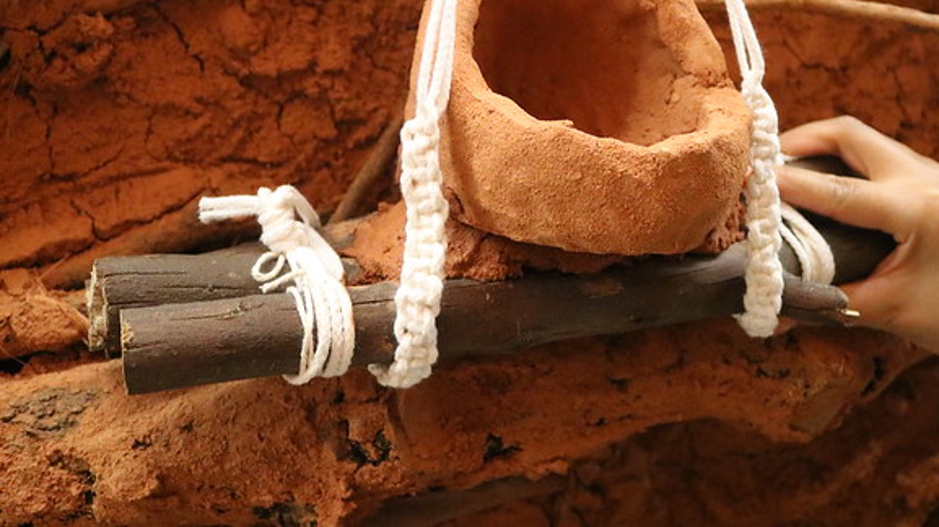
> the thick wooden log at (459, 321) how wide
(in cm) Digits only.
2.9
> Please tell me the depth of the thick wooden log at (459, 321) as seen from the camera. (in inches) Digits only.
21.6
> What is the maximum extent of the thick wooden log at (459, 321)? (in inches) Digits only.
11.9
